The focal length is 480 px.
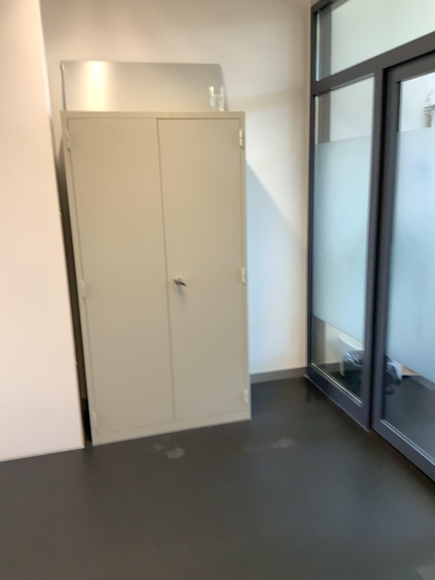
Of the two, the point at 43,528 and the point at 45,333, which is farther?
the point at 45,333

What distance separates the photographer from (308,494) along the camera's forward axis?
2373mm

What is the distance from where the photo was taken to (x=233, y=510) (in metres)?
2.28

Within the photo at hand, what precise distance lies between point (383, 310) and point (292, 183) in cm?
115

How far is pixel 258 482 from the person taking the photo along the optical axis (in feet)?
8.14

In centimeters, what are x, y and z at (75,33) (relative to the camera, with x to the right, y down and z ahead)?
(-86, -151, 293)

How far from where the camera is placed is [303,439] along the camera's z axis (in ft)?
9.47

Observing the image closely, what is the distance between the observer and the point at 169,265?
2.81m

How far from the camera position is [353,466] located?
8.52ft

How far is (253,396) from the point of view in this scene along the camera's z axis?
3.50m

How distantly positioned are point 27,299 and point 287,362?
6.59ft

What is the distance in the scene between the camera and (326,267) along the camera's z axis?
11.8 ft

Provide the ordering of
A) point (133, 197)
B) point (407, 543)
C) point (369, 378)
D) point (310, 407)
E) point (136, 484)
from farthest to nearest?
point (310, 407), point (369, 378), point (133, 197), point (136, 484), point (407, 543)

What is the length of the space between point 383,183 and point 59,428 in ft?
7.59

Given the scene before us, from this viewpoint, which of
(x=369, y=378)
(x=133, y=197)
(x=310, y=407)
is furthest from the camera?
(x=310, y=407)

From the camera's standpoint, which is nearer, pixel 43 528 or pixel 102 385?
pixel 43 528

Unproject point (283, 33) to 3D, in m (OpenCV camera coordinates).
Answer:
(0.45, -1.67, 3.24)

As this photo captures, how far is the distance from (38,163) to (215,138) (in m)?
0.96

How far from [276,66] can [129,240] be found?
162cm

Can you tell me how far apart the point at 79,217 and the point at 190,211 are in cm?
61

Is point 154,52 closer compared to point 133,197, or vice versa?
point 133,197

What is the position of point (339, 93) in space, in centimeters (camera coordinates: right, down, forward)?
(88, -136, 344)

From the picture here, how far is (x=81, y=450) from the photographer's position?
2.83 m
